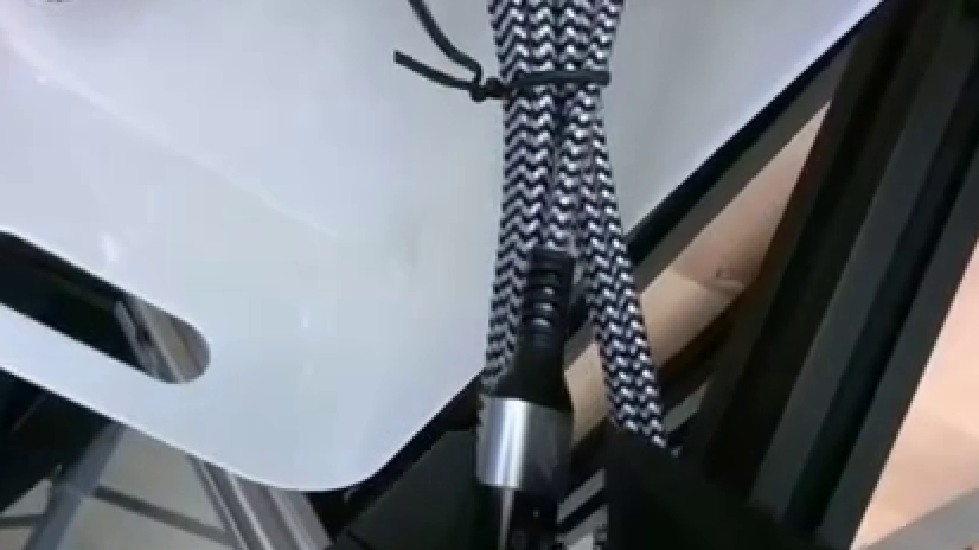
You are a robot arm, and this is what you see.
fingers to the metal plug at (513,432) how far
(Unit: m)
I'd put it at 0.016 metres.
